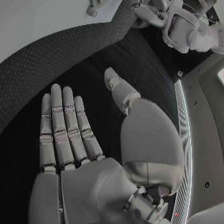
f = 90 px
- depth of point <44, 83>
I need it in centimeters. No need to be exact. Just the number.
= 21
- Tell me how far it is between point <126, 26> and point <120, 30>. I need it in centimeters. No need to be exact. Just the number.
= 7
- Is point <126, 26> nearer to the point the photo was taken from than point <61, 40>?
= no
